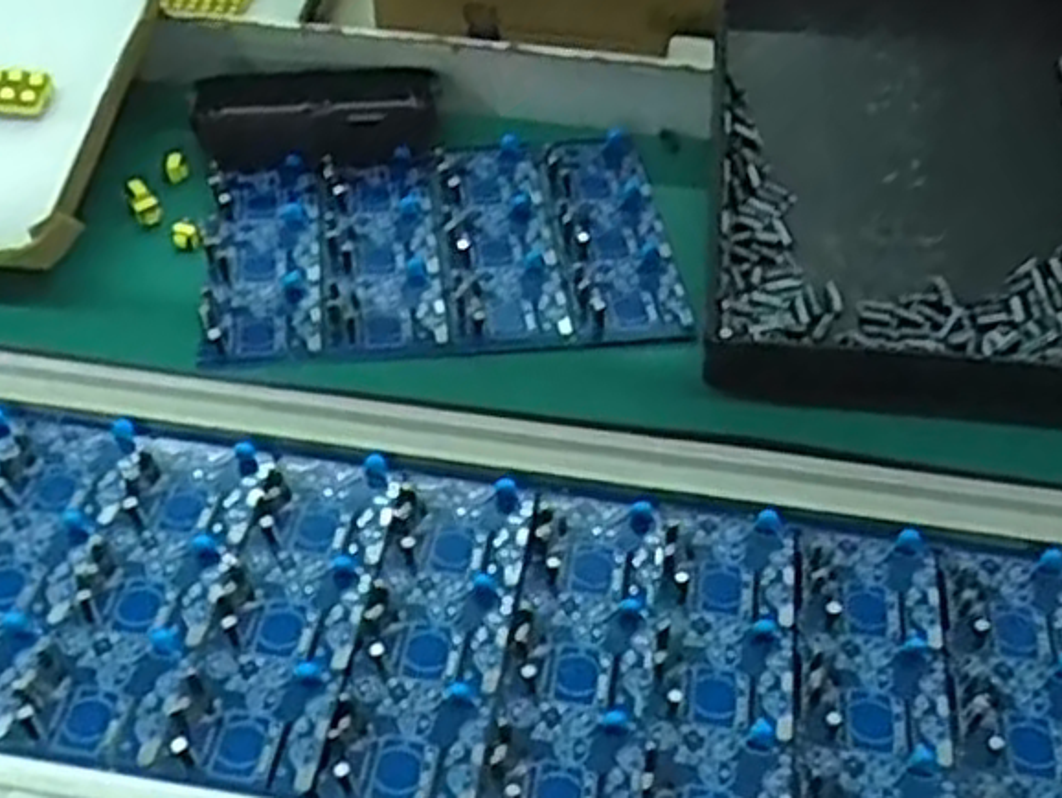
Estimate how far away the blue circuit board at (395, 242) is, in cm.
53.2
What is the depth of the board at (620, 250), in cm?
54.6
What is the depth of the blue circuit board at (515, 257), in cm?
53.9
